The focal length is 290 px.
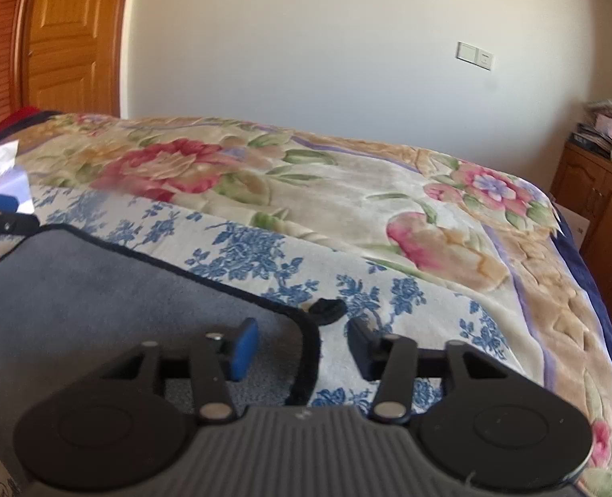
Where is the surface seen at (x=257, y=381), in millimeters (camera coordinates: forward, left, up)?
(121, 22, -59)

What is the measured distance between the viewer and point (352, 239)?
0.288 metres

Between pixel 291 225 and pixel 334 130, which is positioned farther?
pixel 334 130

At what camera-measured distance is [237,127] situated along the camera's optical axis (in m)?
0.565

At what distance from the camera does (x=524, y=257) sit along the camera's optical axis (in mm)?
309

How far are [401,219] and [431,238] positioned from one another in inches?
1.76

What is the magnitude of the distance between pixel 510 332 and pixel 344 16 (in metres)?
1.229

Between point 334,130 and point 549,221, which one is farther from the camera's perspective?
point 334,130

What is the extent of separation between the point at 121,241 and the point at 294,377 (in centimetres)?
18.3

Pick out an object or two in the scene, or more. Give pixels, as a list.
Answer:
- wooden door [62,51]

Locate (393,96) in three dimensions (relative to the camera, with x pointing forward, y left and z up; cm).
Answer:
(104.4, -35.2, 61.1)

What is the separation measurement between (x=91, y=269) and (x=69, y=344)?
2.72 inches

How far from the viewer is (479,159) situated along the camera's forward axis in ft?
3.482

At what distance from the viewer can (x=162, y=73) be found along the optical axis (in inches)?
47.33

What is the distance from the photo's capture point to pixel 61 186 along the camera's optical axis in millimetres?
302

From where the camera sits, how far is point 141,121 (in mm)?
616

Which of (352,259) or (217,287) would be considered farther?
(352,259)

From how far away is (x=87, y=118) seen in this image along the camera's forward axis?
600 mm
